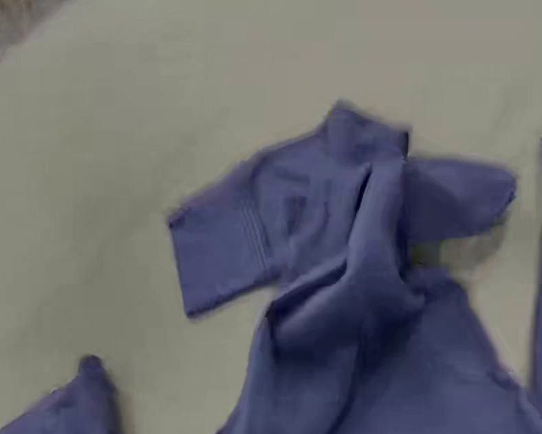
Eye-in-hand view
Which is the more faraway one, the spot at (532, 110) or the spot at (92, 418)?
the spot at (532, 110)
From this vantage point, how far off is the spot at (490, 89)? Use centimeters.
26.3 centimetres
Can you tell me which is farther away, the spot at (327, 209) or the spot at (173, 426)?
the spot at (327, 209)
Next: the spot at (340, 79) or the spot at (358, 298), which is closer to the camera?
the spot at (358, 298)
